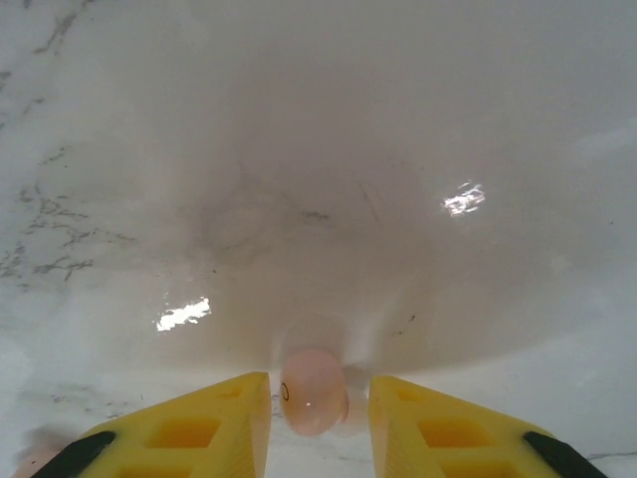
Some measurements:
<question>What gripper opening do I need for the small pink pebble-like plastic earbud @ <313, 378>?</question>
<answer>1.5 centimetres</answer>
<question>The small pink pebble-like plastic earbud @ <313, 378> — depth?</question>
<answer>8.9 centimetres</answer>
